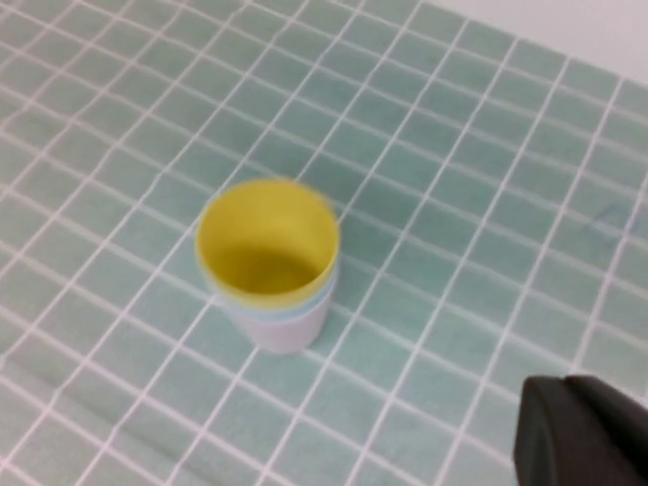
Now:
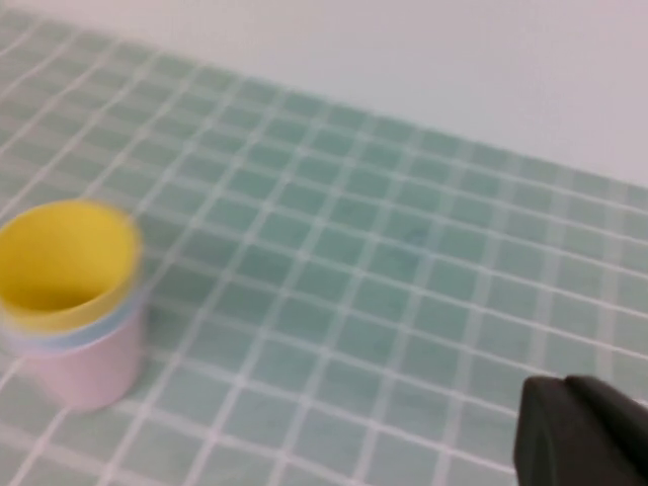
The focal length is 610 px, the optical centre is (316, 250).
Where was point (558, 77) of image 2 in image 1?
out of view
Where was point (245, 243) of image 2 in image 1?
[424, 202]
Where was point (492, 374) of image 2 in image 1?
out of view
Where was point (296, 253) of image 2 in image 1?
[478, 220]
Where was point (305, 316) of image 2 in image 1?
[483, 290]
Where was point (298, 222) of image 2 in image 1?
[480, 183]
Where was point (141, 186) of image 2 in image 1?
[321, 127]
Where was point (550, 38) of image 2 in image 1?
out of view
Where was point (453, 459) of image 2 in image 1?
hidden
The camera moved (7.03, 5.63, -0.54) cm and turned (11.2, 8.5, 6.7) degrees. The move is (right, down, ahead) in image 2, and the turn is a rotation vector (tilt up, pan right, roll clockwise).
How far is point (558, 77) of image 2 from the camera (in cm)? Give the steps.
Same point in image 1: out of view, so can't triangulate
Estimated depth ≈ 53.0 cm
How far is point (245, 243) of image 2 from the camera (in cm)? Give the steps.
Same point in image 1: (424, 202)
Lens distortion: small
With the camera's turn undone = (424, 202) rotated by (-11.2, -8.5, -6.7) degrees = (333, 315)
Parallax in x = 333 − 245 = 88 px
Pixels from centre = 333 − 316 = 17 px
Depth = (focal length × move right − pixels from centre × move ahead) / parallax = (610 × 7.03 − 17 × (-0.54)) / 88 = (4288.3 − (-9.18)) / 88 = 4297.48 / 88 = 48.8 cm
